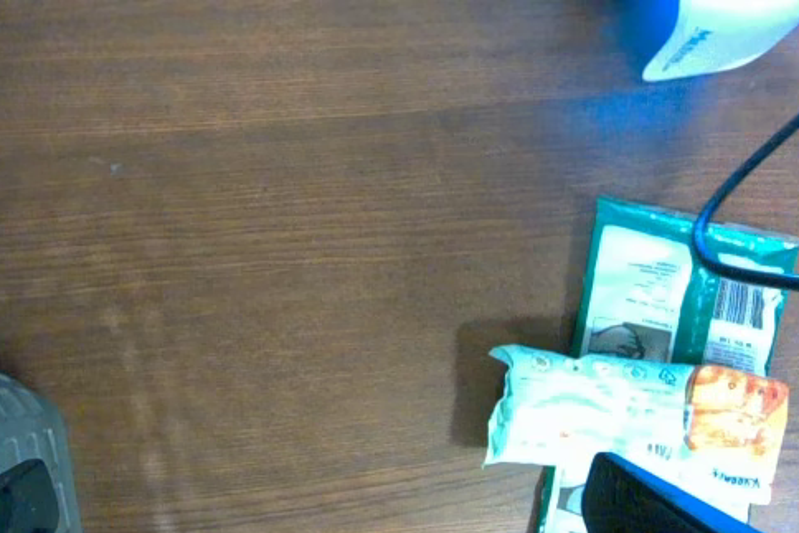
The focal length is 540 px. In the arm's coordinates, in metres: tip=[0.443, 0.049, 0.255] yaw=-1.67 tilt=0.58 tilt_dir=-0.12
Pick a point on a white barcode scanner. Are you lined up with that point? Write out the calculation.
White barcode scanner: at (720, 32)
Where the gripper would land: (316, 398)
Gap right in the image ≈ 0.256 m
Gap up in the image ≈ 0.234 m
Image right, in the arm's axes = (cos(yaw), sin(yaw)) = (cos(-1.67), sin(-1.67)) = (-0.099, -0.995)
Image up, in the arm's axes = (-sin(yaw), cos(yaw)) = (0.995, -0.099)
Move = gap right × image right + gap up × image up = 0.256 × (-0.099, -0.995) + 0.234 × (0.995, -0.099) = (0.207, -0.278) m
Goal = tip + move = (0.443, 0.049) + (0.207, -0.278) = (0.650, -0.229) m
Distance to move = √(0.207² + (-0.278)²) = 0.347 m
Lined up (within 0.02 m)? 0.347 ≥ 0.02, so no
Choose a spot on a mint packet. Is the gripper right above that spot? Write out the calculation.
Mint packet: at (664, 312)
Where the gripper would land: (316, 398)
Gap right in the image ≈ 0.230 m
Gap up in the image ≈ 0.057 m
Image right, in the arm's axes = (cos(yaw), sin(yaw)) = (cos(-1.67), sin(-1.67)) = (-0.099, -0.995)
Image up, in the arm's axes = (-sin(yaw), cos(yaw)) = (0.995, -0.099)
Move = gap right × image right + gap up × image up = 0.230 × (-0.099, -0.995) + 0.057 × (0.995, -0.099) = (0.034, -0.234) m
Goal = tip + move = (0.443, 0.049) + (0.034, -0.234) = (0.477, -0.185) m
Distance to move = √(0.034² + (-0.234)²) = 0.236 m
Lined up (within 0.02 m)? 0.236 ≥ 0.02, so no
